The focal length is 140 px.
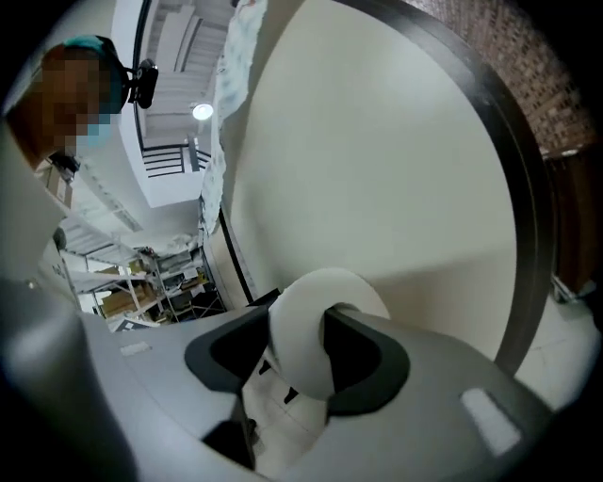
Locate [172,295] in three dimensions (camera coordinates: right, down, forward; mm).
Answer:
(-2829, 1264, 2419)

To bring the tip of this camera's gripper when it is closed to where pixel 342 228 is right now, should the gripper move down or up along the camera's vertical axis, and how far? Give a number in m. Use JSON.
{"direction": "up", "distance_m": 0.063}

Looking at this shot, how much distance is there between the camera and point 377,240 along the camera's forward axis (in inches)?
4.03

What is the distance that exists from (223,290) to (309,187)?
1916 mm

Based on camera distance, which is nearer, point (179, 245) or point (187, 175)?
point (187, 175)

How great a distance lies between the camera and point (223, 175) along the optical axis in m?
0.395

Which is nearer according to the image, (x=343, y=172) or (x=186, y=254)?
(x=343, y=172)

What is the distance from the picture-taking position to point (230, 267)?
904 mm

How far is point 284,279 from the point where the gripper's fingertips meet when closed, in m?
0.203

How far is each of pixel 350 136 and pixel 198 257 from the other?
12.393ft

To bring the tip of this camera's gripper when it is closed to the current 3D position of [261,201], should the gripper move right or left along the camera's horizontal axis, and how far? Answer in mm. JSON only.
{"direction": "left", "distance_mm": 69}

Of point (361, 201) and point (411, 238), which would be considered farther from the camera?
point (361, 201)

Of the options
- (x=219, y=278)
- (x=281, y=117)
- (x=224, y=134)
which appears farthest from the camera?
(x=219, y=278)

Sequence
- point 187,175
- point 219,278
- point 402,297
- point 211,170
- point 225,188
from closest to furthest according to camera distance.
point 402,297 < point 225,188 < point 211,170 < point 219,278 < point 187,175

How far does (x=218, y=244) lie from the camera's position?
3.336ft

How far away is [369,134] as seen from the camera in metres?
0.079

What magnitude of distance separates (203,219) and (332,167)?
57.81 inches

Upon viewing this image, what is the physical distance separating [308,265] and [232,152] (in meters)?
0.339

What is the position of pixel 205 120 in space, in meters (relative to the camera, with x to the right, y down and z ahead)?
(-2.692, -3.412, 2.910)

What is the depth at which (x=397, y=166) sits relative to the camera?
7.3 cm

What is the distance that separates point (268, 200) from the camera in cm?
24.6

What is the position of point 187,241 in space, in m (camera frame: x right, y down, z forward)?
(-2.539, 0.065, 2.745)

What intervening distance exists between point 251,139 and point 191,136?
4162 millimetres

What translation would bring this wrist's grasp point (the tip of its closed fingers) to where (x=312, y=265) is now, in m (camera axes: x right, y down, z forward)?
(0.024, -0.017, 0.084)

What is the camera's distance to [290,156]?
0.155 m

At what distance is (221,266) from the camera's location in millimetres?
1195

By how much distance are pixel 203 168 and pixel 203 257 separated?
80.84 inches
